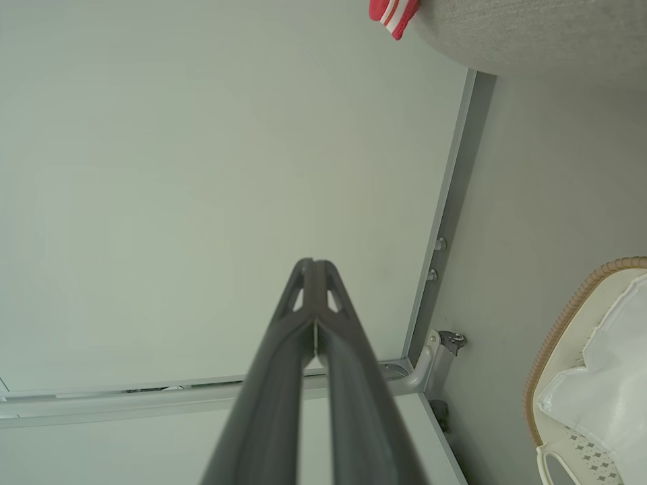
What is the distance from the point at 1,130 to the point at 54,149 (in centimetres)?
8.8

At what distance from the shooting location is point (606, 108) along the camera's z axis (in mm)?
503

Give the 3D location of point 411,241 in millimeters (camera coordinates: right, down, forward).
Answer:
(224, -3, 865)

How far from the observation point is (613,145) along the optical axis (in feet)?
1.619

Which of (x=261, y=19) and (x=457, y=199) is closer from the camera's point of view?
(x=261, y=19)

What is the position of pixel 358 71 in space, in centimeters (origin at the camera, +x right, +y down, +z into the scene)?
(6.7, -32.4, 65.8)

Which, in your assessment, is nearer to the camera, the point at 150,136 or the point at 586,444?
the point at 586,444

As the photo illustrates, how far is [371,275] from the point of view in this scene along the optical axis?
0.902 metres

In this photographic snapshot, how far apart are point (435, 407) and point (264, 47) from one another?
102.3cm

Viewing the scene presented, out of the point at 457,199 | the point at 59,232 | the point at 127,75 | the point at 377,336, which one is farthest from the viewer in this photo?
the point at 377,336

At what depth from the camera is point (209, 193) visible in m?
0.720

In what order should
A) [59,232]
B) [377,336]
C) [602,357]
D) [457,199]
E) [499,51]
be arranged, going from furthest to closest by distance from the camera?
[377,336], [457,199], [59,232], [602,357], [499,51]

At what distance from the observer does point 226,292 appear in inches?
33.13

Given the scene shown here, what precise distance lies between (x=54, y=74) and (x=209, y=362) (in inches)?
30.06

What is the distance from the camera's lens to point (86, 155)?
623 mm

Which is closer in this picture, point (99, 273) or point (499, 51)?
point (499, 51)

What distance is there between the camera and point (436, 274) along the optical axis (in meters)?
1.002

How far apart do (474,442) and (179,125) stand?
1.014 metres

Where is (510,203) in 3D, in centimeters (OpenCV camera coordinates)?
(38.4, -7.9, 70.9)

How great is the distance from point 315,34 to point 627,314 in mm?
628

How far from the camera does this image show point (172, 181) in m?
0.689

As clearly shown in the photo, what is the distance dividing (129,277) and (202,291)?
0.566 feet

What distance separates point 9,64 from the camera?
0.524 m
